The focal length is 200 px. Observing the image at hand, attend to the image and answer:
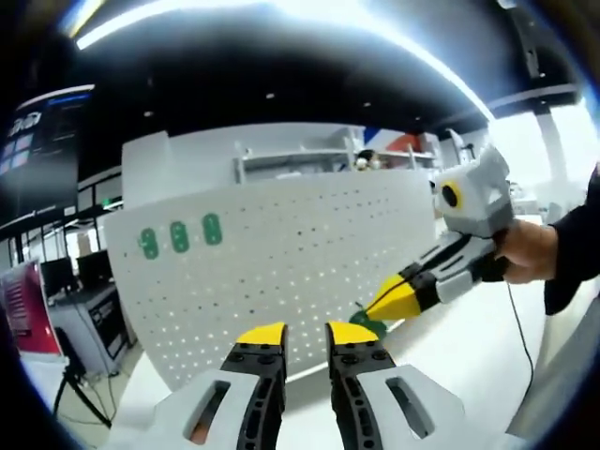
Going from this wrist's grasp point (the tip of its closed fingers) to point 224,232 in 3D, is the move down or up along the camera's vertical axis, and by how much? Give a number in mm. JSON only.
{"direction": "up", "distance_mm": 47}

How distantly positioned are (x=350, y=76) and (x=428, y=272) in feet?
9.327

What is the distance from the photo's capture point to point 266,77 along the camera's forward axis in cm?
182.7

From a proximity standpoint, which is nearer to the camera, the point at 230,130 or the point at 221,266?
the point at 221,266

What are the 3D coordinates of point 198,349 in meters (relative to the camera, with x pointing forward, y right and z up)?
(0.250, -0.172, -0.196)

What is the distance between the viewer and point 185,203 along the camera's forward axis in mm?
247

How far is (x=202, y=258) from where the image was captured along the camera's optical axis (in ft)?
0.846

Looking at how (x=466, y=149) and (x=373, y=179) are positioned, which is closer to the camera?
(x=373, y=179)

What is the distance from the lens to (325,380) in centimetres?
29.7

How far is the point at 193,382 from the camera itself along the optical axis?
44 mm

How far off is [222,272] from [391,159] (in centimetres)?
376.7

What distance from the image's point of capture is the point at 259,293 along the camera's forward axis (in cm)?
29.1

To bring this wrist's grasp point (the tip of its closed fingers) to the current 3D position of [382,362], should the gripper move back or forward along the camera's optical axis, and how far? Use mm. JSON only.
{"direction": "back", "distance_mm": 62}

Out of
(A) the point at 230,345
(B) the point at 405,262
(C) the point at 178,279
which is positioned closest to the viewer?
(C) the point at 178,279

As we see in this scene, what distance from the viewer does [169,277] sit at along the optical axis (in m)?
0.238

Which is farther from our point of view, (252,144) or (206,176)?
(252,144)

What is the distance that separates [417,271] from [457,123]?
5684mm

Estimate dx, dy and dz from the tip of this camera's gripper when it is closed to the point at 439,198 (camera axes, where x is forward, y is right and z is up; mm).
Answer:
(41, 139, 82)

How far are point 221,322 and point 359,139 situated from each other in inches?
120.64

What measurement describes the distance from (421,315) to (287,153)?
2.195 meters

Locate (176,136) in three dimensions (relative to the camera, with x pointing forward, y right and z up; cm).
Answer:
(223.1, -183.4, 134.5)

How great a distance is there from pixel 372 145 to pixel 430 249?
154.53 inches

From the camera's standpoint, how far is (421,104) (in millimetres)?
2722

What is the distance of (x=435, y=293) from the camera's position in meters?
0.130

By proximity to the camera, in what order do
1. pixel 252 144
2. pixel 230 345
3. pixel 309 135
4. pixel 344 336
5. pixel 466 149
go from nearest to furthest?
pixel 344 336 → pixel 230 345 → pixel 466 149 → pixel 252 144 → pixel 309 135

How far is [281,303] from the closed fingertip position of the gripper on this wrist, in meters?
0.196

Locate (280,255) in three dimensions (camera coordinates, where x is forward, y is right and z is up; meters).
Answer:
(0.303, -0.035, -0.040)
